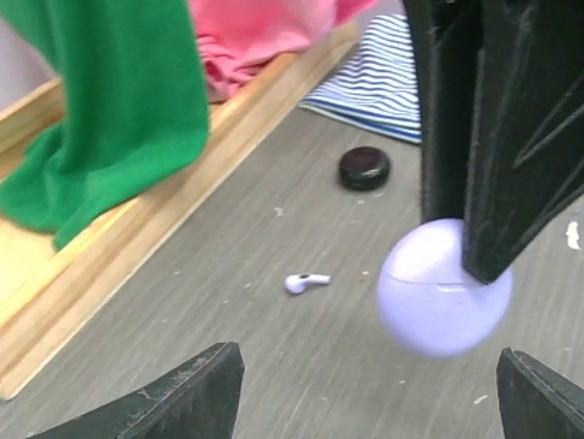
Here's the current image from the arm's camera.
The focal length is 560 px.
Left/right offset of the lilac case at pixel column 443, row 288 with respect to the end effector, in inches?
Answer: 0.9 inches right
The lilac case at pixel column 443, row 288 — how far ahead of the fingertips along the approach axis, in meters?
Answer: 0.031 meters
